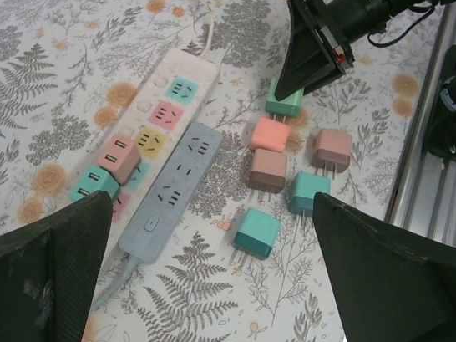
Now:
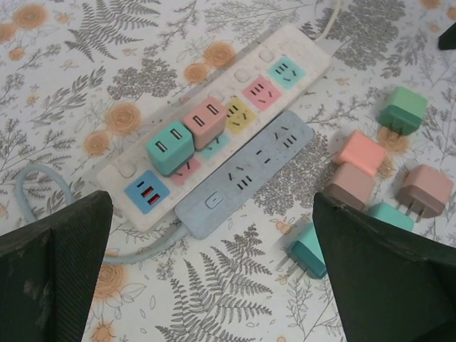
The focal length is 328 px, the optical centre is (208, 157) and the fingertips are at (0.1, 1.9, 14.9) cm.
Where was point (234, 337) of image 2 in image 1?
[211, 340]
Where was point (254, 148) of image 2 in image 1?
[174, 165]
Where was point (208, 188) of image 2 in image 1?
[143, 215]
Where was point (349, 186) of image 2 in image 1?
[267, 168]
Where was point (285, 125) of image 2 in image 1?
[195, 136]
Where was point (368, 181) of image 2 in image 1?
[282, 159]
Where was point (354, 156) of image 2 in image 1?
[263, 142]
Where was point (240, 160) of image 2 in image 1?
[164, 180]
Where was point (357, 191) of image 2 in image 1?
[274, 170]
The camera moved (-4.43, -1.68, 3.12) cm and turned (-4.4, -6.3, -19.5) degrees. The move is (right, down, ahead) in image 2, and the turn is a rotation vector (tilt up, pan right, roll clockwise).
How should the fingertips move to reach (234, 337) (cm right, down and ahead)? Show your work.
In image 1: (211, 340)
Lens distortion: small
Without the rotation = (211, 340) rotated by (4.4, 6.3, 19.5) degrees = (191, 305)
Disparity in x = 191 − 234 = -43 px
Pixels from centre = 191 − 208 = -17 px
Depth = (focal length × move right − pixels from centre × move ahead) / disparity = (328 × (-4.43) − (-17) × 3.12) / (-43) = (-1453.04 − (-53.04)) / (-43) = -1400 / (-43) = 32.6 cm
Right of the camera ≈ 2.6 cm
Down from the camera ≈ 18.1 cm
From the fingertips = (right, down, depth) − fingertips = (2.6, 18.1, 32.6) − (0.1, 1.9, 14.9) = (2.5, 16.2, 17.7) cm
If I closed now, would that point be between the fingertips? no
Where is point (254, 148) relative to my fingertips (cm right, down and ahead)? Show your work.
In image 1: (174, 165)
Lens distortion: small
Without the rotation = (174, 165) rotated by (4.4, 6.3, 19.5) degrees = (213, 135)
Disparity in x = 213 − 254 = -41 px
Pixels from centre = 213 − 208 = 5 px
Depth = (focal length × move right − pixels from centre × move ahead) / disparity = (328 × (-4.43) − 5 × 3.12) / (-41) = (-1453.04 − 15.6) / (-41) = -1468.64 / (-41) = 35.8 cm
Right of the camera = (x − centre x) × depth / focal length = (254 − 208) × 35.8 / 328 = 5.0 cm
Down from the camera = (y − centre y) × depth / focal length = (148 − 157) × 35.8 / 328 = -1.0 cm
From the fingertips = (right, down, depth) − fingertips = (5.0, -1.0, 35.8) − (0.1, 1.9, 14.9) = (4.9, -2.9, 20.9) cm
If I closed now, would that point be between the fingertips? no
